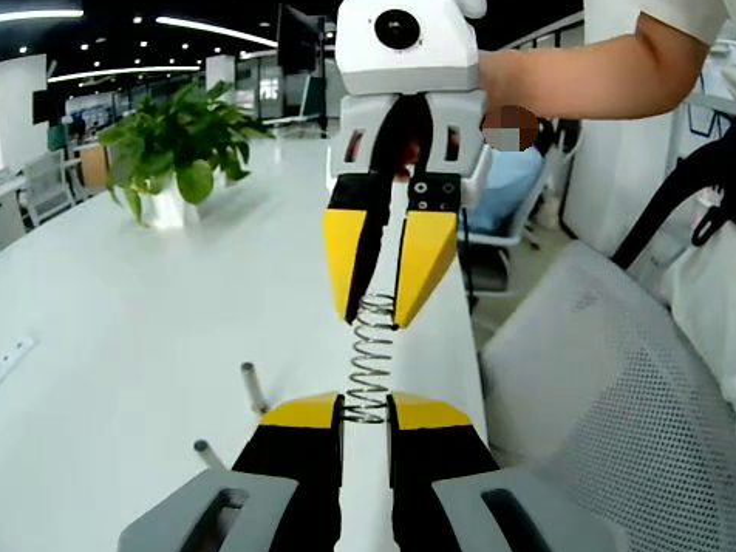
Question: How far back from the lens is point (x=76, y=276)? Write numbers in words.
Answer: seventeen inches

Question: How much distance separates the camera from point (x=633, y=164)? Write numbers in words.
Answer: sixty-five inches

Question: Point (x=102, y=84) is less than 80 inches from camera, true?
Answer: no

Question: Where along the depth axis is point (x=129, y=490), counting from the camera? Write numbers in words.
Answer: seven inches

Question: In the actual world, point (x=203, y=141) is how far from point (x=633, y=164)? Write numbers in words.
Answer: ninety-nine inches

